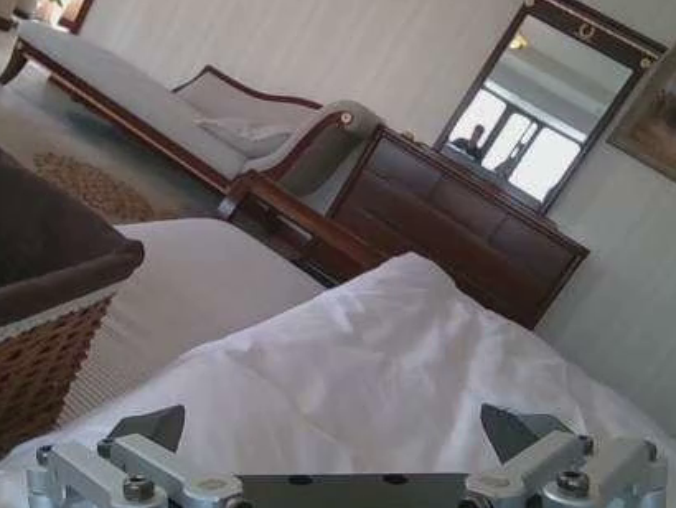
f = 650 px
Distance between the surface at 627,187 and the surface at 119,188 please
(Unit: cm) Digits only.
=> 249.5
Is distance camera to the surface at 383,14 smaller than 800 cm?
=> yes
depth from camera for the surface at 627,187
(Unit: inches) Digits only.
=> 132.6
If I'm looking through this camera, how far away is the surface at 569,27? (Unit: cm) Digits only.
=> 333.8
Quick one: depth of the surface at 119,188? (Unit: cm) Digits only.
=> 292.5
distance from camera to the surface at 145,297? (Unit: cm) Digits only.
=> 103.3
